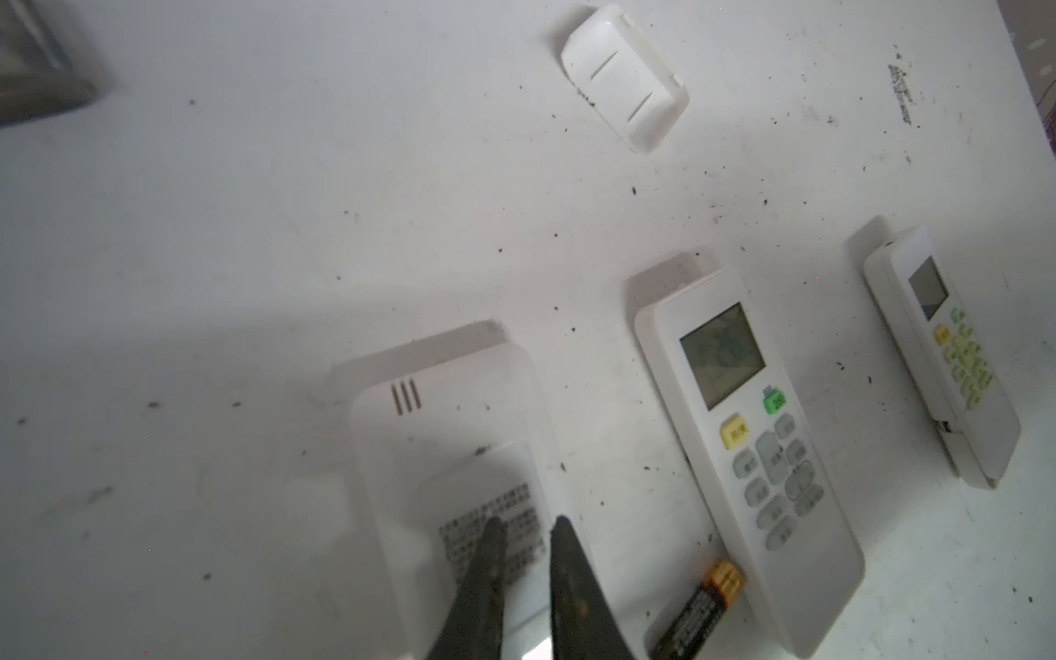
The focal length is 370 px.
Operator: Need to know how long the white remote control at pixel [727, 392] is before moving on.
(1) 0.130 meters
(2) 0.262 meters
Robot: 1
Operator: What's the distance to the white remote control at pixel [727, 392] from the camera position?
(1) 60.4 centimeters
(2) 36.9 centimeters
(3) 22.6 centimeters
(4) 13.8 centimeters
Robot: 4
